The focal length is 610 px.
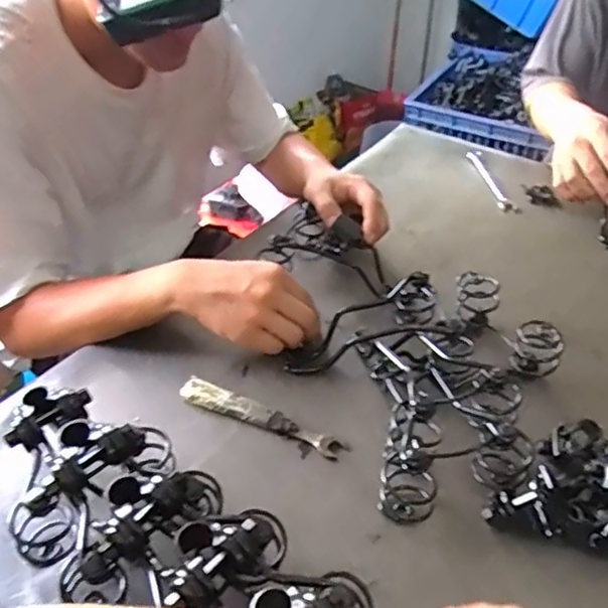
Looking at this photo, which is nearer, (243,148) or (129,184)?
(129,184)

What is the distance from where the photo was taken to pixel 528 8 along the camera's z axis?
246.4 cm

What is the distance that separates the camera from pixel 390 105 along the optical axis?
105.23 inches

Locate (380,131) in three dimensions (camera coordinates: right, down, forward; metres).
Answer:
(0.139, -0.316, 1.117)

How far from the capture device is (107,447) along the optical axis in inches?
18.14

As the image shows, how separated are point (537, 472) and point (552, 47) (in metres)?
0.852

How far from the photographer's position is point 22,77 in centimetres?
62.5

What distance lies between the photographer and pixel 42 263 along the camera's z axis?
697 mm

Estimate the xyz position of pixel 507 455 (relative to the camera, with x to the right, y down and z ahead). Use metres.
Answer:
(0.176, 0.131, 0.527)

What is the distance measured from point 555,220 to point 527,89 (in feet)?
1.266

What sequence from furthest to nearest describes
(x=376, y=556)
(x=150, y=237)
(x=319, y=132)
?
1. (x=319, y=132)
2. (x=150, y=237)
3. (x=376, y=556)

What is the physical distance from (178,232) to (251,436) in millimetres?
561

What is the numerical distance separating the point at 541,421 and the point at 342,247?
0.280 metres

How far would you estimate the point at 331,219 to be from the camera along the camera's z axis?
2.338ft

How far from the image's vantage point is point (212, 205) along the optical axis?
4.484 feet

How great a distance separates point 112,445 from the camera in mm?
462

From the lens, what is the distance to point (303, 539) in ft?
1.562

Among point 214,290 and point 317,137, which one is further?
point 317,137

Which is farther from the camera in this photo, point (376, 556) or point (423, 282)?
point (423, 282)

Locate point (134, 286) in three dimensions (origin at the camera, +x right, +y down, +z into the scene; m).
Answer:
(-0.176, -0.018, 0.631)

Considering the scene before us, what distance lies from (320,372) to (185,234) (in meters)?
0.518

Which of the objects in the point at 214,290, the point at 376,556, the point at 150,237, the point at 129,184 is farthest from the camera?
the point at 150,237

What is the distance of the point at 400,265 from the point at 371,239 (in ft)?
0.243
